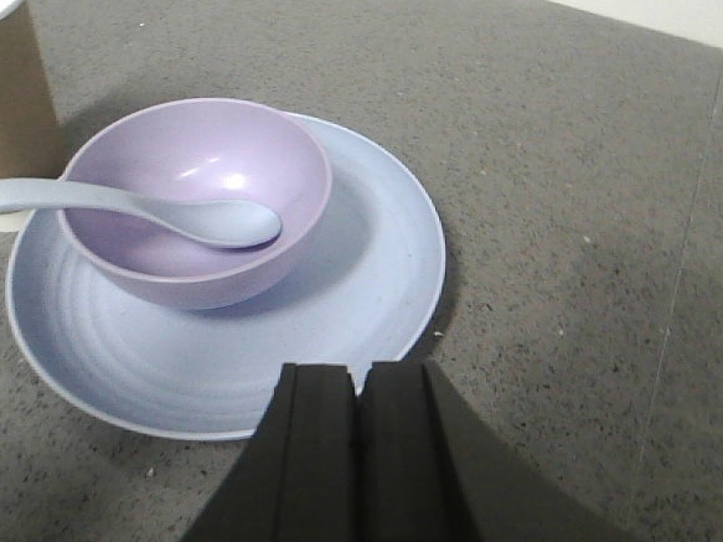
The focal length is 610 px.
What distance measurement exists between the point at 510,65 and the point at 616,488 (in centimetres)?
34.7

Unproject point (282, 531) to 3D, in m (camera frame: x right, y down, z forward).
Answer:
(-0.009, 0.031, 0.074)

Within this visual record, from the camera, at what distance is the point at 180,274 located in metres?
0.332

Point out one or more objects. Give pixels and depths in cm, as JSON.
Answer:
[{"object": "pale spoon", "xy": [149, 208], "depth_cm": 32.1}, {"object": "lavender bowl", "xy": [196, 164], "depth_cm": 36.2}, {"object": "brown paper cup", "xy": [0, 92], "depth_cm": 29.4}, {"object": "light blue plate", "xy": [371, 264], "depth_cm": 34.8}]

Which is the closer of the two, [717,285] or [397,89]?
[717,285]

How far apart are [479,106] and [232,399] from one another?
295 millimetres

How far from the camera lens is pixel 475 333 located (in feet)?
1.082

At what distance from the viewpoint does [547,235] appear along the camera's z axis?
37.9cm

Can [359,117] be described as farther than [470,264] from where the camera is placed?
Yes

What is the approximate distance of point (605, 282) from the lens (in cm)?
35.8

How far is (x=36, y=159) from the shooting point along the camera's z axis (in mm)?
337

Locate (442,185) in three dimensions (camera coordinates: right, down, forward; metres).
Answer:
(0.053, -0.056, 0.402)

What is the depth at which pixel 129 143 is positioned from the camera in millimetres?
340

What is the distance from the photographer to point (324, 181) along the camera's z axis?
31.3cm

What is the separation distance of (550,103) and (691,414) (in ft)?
0.847

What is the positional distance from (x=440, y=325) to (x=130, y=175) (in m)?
0.191

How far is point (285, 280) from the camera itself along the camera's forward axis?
0.339 meters

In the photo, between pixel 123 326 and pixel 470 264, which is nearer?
pixel 123 326
